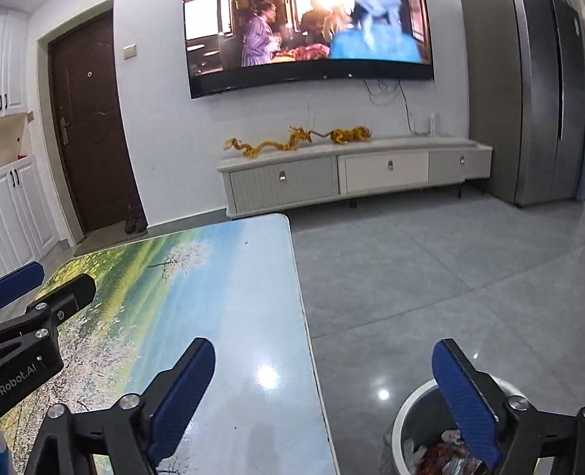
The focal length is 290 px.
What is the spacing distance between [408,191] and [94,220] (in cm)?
272.6

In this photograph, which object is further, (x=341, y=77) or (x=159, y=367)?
(x=341, y=77)

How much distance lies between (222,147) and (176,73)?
569mm

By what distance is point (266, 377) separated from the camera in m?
0.24

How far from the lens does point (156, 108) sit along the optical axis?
1.51 meters

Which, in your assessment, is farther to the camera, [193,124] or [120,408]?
[193,124]

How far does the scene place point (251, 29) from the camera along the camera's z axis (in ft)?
4.41

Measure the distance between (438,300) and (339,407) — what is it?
0.55 meters

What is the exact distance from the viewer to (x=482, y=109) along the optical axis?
65.24 inches

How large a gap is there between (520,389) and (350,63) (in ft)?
5.91

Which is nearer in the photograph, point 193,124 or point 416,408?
point 416,408

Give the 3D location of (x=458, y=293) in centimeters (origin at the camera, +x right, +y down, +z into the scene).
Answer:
(61.5, 20.2, 94.0)

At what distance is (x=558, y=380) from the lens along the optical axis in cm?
49.2

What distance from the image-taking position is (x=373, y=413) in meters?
0.60

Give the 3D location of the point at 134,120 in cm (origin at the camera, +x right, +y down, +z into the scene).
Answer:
(-99.1, -73.3, 151.4)

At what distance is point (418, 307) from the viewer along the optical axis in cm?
91.6

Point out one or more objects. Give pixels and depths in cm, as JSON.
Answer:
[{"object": "collected trash", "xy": [444, 463], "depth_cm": 33.9}, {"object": "white-rimmed bin", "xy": [399, 425], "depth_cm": 33.2}]

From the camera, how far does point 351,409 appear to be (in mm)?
623
